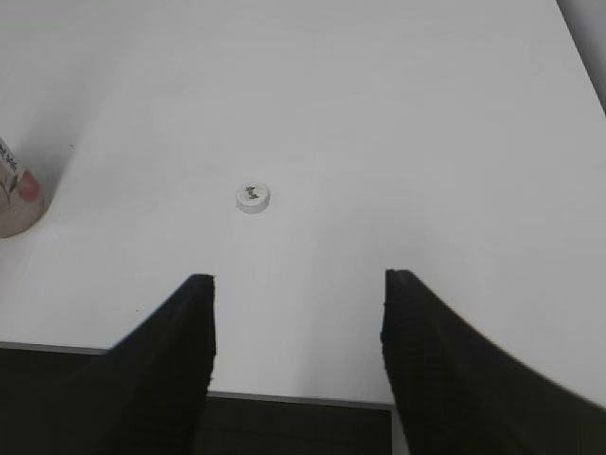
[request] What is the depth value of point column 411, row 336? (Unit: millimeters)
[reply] 96
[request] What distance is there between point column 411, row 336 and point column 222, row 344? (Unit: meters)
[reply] 0.281
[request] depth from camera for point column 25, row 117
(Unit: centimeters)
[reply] 49.3
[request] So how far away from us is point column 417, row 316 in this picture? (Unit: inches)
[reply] 3.7
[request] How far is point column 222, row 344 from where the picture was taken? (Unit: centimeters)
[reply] 35.3
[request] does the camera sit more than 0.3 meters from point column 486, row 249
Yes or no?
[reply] Yes.
